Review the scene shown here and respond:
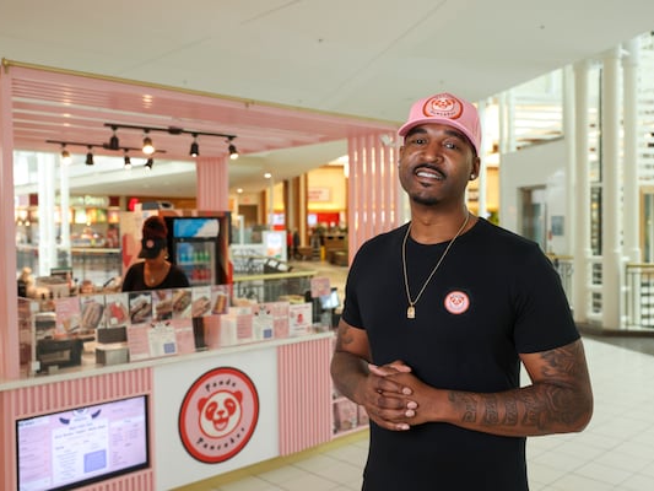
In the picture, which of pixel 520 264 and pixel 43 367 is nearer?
pixel 520 264

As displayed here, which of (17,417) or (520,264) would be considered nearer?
(520,264)

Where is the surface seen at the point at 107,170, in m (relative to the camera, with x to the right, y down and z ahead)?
(-8.09, -2.78, 22.90)

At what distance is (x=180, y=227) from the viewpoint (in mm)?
7948

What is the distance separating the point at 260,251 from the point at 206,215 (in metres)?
9.90

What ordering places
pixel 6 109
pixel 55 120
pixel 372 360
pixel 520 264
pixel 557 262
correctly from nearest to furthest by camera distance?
pixel 520 264
pixel 372 360
pixel 6 109
pixel 55 120
pixel 557 262

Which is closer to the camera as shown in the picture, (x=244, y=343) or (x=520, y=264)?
(x=520, y=264)

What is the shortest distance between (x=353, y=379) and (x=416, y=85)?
8.67m

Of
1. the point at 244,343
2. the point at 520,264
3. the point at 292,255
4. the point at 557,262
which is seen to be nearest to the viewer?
the point at 520,264

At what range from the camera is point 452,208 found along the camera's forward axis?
158 cm

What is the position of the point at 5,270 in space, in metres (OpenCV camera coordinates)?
(-1.80, 0.14, 3.46)

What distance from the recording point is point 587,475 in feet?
15.1

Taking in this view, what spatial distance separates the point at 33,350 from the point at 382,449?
105 inches

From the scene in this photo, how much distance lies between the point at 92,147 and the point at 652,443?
22.8 ft

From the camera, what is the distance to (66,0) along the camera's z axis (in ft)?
19.3

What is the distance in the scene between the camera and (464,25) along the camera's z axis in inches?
267

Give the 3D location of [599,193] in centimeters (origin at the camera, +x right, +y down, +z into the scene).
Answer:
(533, -102, 1238)

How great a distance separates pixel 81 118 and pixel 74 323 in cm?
272

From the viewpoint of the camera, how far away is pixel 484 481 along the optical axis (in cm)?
148

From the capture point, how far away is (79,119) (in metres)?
5.90

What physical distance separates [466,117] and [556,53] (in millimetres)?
7251

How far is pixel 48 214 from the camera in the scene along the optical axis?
16476 mm

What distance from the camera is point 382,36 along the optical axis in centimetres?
708
